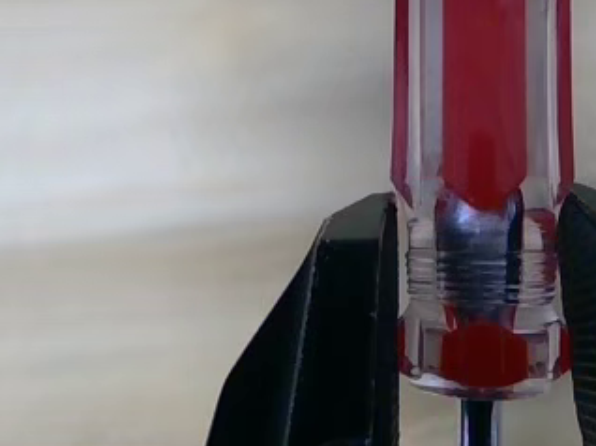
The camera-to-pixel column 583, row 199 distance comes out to 0.089 meters.
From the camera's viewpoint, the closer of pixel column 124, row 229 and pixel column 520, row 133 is pixel column 520, row 133.
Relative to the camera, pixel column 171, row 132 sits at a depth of 0.199 meters.
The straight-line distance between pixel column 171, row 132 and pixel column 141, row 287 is 0.041 meters.
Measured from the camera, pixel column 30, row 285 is 0.191 meters away.
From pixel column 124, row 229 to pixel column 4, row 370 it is 0.041 meters.
